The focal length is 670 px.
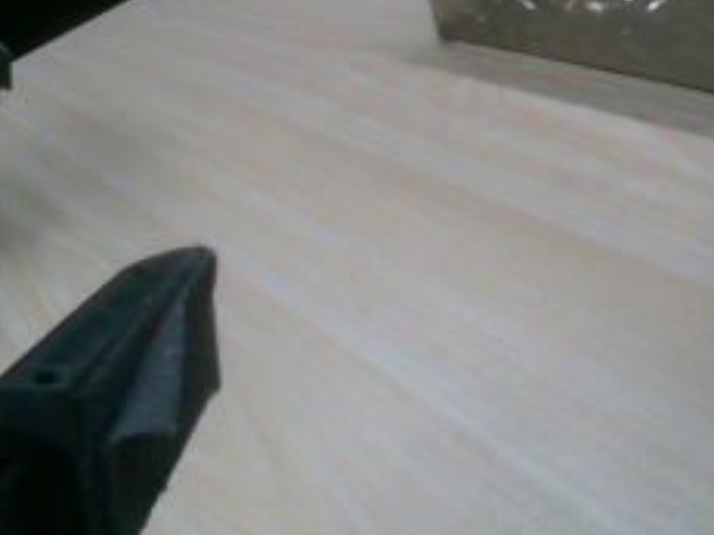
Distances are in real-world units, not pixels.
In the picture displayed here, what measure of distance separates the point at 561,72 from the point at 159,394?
267 millimetres

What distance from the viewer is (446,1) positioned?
12.88 inches

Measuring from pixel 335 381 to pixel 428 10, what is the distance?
0.837ft

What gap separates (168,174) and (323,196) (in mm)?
92

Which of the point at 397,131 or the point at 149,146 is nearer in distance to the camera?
the point at 397,131

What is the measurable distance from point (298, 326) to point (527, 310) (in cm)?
7.8

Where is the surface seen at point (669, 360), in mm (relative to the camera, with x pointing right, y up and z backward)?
(88, -26, -184)

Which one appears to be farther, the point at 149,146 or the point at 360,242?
the point at 149,146

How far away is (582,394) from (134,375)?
0.466 feet

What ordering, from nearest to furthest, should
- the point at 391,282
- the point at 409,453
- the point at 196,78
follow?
1. the point at 409,453
2. the point at 391,282
3. the point at 196,78

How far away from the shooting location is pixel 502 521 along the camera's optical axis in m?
0.168

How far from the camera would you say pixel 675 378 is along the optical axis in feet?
0.589

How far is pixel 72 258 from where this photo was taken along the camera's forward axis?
30.4 cm

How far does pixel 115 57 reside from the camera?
0.462m

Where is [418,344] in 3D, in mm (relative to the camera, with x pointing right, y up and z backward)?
(20, -24, -215)

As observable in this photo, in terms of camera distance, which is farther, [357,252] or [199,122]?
[199,122]

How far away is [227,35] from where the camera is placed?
0.437 m

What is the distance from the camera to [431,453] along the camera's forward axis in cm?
18.7

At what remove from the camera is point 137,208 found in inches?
12.59

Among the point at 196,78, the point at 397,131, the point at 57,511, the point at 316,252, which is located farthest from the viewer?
the point at 196,78

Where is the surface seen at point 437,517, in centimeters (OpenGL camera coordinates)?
(2.1, -6.4, -17.4)

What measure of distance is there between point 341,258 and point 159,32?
0.306 m

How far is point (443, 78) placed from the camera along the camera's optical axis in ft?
1.063
